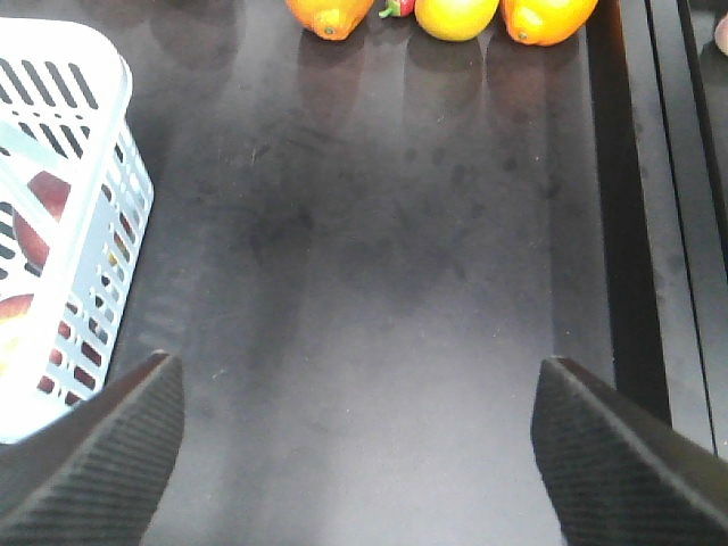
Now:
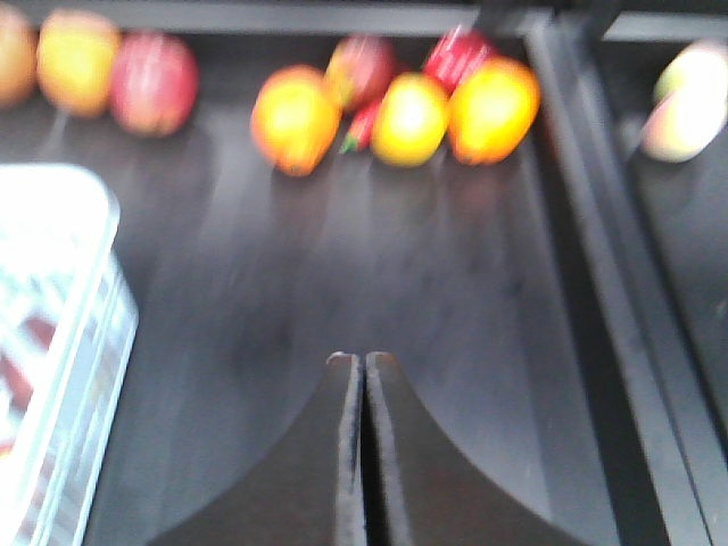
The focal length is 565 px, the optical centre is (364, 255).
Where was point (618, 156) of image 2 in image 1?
[689, 52]
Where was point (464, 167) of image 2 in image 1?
[516, 48]
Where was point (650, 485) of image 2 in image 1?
[664, 404]
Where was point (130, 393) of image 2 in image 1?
[147, 259]
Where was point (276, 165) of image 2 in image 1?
[308, 25]
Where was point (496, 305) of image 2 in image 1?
[529, 207]
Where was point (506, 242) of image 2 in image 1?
[550, 140]
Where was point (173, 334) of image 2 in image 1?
[191, 205]
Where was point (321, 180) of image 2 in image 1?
[355, 49]
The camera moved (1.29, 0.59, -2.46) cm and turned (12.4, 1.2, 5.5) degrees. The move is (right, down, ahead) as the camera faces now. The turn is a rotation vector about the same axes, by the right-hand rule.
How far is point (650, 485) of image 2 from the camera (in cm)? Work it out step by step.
Same point in image 1: (664, 404)
Lens distortion: small
Corrected for the turn = (664, 404) rotated by (-12.4, -1.2, -5.5) degrees = (692, 510)
Parallax in x = 692 - 650 = 42 px
Pixels from centre = 692 - 364 = 328 px
Depth = (focal length · move right - pixels from centre · move ahead) / parallax = (565 · 1.29 - 328 · (-2.46)) / 42 = (728.85 - (-806.88)) / 42 = 1535.73 / 42 = 36.6 cm
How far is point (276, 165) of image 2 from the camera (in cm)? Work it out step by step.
Same point in image 1: (308, 25)
Lens distortion: small
Corrected for the turn = (308, 25) rotated by (-12.4, -1.2, -5.5) degrees = (285, 164)
Parallax in x = 285 - 276 = 9 px, too small to triangulate
Depth ≈ 64.3 cm
